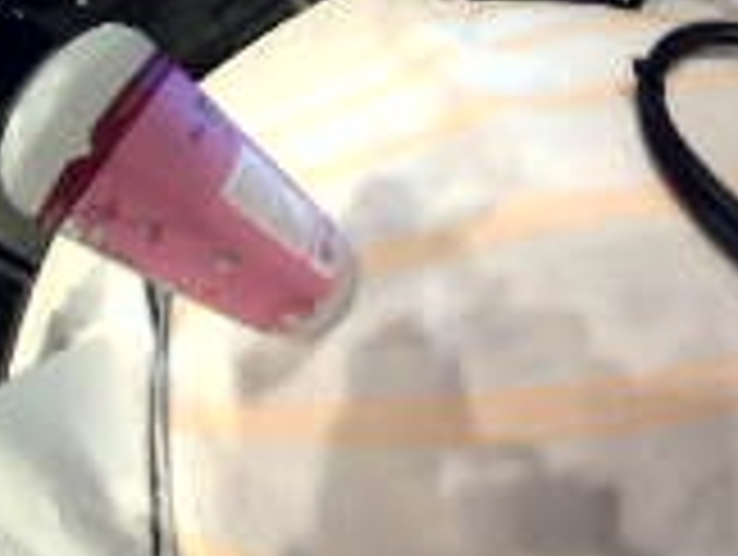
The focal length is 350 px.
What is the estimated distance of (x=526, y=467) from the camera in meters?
0.086

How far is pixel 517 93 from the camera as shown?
15.0 centimetres

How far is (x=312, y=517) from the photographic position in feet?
0.343

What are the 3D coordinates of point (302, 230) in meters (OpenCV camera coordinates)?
(-0.022, -0.016, 0.113)

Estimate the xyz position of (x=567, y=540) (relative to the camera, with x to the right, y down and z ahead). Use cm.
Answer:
(5.7, 7.1, 7.1)

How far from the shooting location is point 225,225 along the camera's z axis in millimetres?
90

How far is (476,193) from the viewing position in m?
0.136

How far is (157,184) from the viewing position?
73 millimetres

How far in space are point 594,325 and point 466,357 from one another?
1.65 inches

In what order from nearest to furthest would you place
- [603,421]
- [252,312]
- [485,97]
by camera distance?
[603,421], [252,312], [485,97]

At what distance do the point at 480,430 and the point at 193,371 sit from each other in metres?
0.144

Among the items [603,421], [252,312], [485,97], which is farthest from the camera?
[485,97]

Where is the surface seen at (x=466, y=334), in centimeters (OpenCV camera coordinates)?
(3.3, 1.9, 11.3)

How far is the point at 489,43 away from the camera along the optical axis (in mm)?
176

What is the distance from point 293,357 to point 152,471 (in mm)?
106

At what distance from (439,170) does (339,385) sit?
100 millimetres

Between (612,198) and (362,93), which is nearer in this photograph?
(612,198)

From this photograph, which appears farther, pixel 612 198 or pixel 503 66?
pixel 503 66

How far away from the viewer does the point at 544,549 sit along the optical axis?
7.3 cm

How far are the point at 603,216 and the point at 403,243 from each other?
77 millimetres

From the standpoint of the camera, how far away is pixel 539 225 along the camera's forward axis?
0.388 ft

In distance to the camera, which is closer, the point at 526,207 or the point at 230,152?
the point at 230,152

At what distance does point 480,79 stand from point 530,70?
2.7 cm
